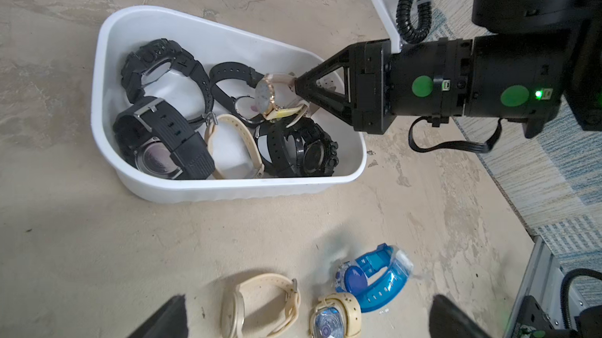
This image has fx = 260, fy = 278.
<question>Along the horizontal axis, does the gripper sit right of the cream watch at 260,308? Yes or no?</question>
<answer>Yes.</answer>
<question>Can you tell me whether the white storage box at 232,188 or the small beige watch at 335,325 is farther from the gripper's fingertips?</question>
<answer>The small beige watch.</answer>
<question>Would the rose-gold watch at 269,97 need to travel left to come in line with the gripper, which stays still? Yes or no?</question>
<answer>No.</answer>
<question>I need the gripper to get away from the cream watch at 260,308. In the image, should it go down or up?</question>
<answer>Up.</answer>
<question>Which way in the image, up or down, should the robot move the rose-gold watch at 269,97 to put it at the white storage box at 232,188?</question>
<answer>Down.</answer>
